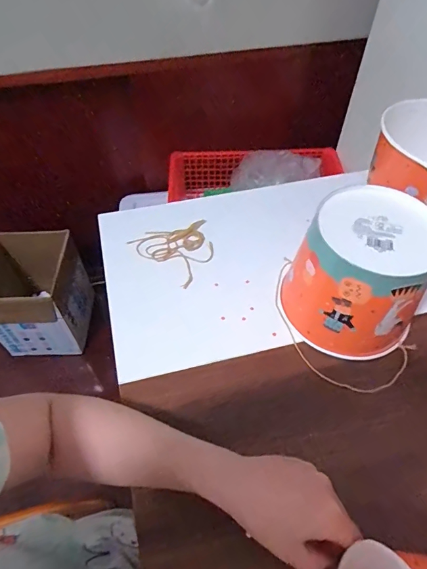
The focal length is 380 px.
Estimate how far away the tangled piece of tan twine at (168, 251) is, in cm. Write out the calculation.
Opposite edges: (130, 240), (187, 288)
Physical size ~ 10.7 cm
Size in the image = sqrt((187 - 130)**2 + (288 - 240)**2) = 75 px
Depth = focal length * physical size / size in the image = 380 * 10.7 / 75 = 54.2 cm
